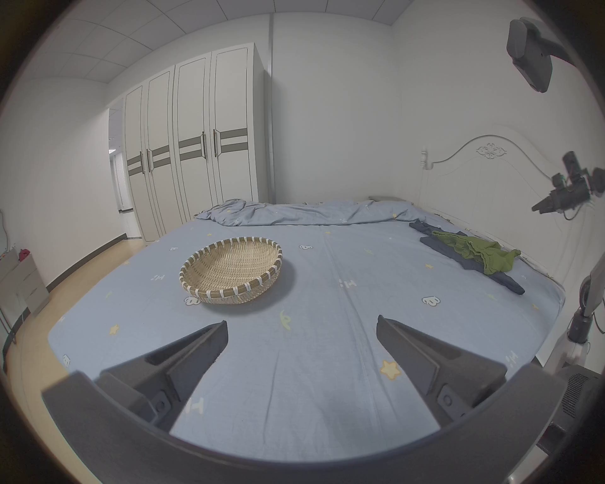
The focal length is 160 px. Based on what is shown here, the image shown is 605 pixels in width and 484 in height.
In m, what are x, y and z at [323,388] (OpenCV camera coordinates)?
(0.031, 0.217, 0.191)

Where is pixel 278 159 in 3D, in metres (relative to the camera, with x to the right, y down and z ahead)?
(-0.263, -0.924, 1.698)

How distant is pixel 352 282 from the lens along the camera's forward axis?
0.431 meters

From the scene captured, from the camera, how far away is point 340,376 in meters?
0.208

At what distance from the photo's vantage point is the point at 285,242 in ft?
2.234

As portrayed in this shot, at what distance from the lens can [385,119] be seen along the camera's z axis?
1497mm

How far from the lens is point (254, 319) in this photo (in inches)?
12.53

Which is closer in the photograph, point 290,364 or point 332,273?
point 290,364

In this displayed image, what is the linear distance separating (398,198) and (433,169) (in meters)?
0.684

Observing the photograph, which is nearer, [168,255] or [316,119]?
[168,255]

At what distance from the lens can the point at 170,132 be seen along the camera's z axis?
1059 millimetres

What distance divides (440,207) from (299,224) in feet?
3.895

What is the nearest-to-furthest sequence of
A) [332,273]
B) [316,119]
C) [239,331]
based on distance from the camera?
[239,331]
[332,273]
[316,119]

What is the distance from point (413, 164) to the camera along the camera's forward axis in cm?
140.9

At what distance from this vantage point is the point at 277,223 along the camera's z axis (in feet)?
2.921

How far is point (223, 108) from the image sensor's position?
1036mm

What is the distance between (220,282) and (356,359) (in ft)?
1.251

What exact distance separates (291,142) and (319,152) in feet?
1.038

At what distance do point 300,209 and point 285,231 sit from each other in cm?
24.3

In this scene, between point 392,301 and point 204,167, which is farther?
point 204,167

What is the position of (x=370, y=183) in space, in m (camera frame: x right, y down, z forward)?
(0.828, -0.710, 1.842)

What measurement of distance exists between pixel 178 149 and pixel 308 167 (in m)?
1.345

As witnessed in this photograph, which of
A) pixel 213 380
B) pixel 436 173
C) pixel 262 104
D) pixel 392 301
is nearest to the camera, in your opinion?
pixel 213 380
